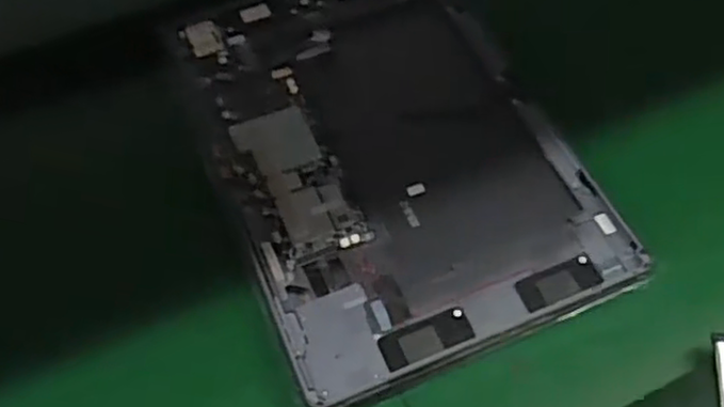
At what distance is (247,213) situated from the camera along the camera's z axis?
0.372 metres

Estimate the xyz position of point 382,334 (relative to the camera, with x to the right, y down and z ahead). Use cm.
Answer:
(0.9, 5.7, 32.7)

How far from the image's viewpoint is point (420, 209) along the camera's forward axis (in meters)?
0.367

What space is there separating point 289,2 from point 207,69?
0.068 meters

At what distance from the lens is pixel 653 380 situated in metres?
0.315

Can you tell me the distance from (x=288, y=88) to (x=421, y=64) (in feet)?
0.245

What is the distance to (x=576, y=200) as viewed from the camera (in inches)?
14.23

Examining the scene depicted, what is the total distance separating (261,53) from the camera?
1.433 ft

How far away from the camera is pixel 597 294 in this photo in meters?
0.332

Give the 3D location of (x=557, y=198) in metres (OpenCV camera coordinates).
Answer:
(0.096, -0.002, 0.364)

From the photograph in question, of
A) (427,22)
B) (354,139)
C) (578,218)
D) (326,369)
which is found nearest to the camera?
(326,369)

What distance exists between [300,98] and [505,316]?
168mm

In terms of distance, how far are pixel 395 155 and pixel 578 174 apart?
0.092 metres

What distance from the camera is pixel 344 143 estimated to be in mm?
394

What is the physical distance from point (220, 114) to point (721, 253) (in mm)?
263

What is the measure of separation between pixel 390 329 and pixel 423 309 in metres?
0.018

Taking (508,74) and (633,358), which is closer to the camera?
(633,358)

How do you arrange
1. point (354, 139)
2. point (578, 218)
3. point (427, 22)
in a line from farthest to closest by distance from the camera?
point (427, 22)
point (354, 139)
point (578, 218)

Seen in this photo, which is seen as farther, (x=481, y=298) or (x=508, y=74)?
(x=508, y=74)

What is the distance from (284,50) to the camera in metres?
0.438

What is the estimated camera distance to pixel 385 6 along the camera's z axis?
0.450m

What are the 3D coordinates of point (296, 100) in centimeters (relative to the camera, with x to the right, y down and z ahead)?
(-3.4, -5.5, 41.4)

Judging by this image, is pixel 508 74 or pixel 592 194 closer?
pixel 592 194
